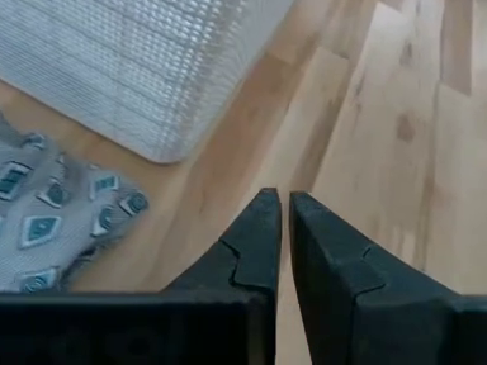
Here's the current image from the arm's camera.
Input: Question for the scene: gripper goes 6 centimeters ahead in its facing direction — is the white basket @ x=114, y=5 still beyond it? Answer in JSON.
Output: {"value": true}
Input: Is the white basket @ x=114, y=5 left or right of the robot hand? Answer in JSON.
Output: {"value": "left"}
